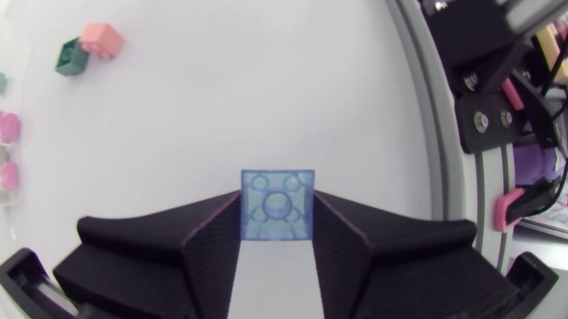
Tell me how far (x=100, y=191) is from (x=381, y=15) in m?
0.28

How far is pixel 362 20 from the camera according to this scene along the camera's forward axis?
0.16 m

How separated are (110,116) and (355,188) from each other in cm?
19.7

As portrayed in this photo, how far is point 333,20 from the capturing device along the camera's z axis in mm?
158

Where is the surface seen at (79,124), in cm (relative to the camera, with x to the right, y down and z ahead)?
(-18.4, -2.5, 14.4)

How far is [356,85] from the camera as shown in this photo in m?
0.15

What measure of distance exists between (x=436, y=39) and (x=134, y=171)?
23.8cm

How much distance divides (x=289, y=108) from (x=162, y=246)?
0.13 m

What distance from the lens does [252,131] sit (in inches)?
5.91

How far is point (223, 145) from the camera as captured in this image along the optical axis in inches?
5.85

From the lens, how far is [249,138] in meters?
0.15

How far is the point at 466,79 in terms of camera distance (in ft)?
0.37

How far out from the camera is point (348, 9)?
160 mm

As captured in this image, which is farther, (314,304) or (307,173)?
(314,304)

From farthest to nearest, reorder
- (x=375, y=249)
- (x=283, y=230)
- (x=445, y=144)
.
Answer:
(x=445, y=144) > (x=283, y=230) > (x=375, y=249)

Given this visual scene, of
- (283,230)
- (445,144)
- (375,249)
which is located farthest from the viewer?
(445,144)

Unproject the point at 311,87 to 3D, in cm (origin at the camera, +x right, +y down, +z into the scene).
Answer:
(2.0, -5.0, 15.4)

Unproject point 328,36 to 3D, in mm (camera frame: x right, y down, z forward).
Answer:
(36, -94, 157)

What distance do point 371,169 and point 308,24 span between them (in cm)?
12.0

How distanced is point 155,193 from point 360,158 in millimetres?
146

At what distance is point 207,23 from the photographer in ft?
0.51

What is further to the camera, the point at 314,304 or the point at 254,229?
the point at 314,304

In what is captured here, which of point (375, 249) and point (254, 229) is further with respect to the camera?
point (254, 229)
